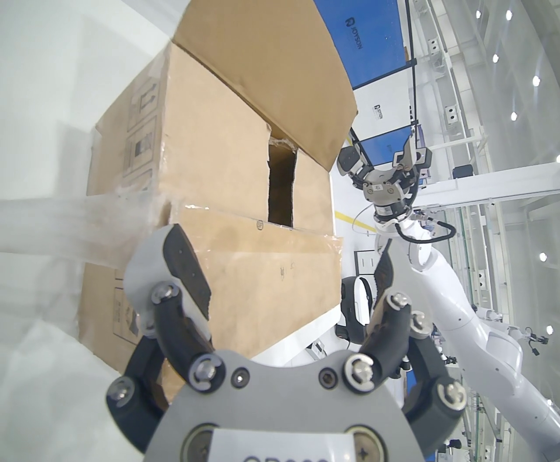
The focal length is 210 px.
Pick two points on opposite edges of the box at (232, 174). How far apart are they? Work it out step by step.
Actual size ≈ 32.8 cm
Edge pixels: (91, 163), (329, 183)
Size in the image = √((329 − 91)² + (183 − 163)²) = 239 px
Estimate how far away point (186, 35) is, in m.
0.140
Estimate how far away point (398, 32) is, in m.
1.919
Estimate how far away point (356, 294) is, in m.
2.210
